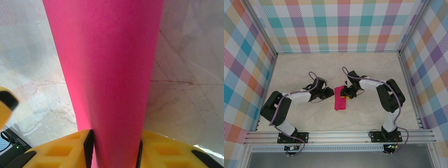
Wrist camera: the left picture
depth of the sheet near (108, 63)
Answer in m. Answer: about 0.065m
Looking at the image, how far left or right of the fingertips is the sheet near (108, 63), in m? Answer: left by 0.002m
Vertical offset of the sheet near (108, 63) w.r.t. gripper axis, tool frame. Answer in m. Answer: up by 0.053m
